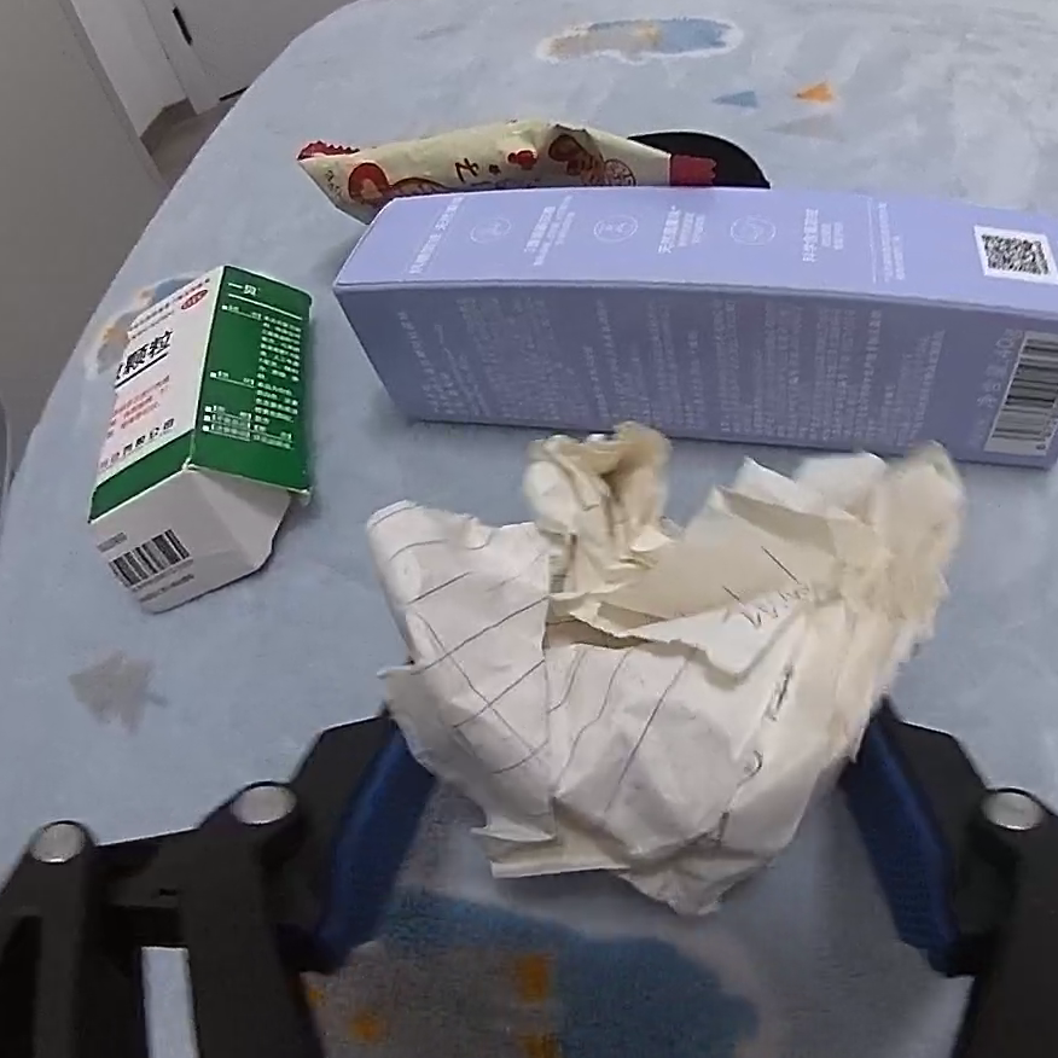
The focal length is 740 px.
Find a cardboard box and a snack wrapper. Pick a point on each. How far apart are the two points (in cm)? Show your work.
Cardboard box: pixel (795, 317), depth ≈ 12.5 cm
Snack wrapper: pixel (513, 152), depth ≈ 15.5 cm
Difference in the image plane ≈ 7.2 cm
Depth difference = 15.5 − 12.5 = 3.0 cm
Distance = √(difference in the image plane² + depth difference²) = √(7.2² + 3.0²) = 7.8 cm
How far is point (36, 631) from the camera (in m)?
0.153
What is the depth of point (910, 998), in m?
0.091
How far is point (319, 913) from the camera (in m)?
0.063
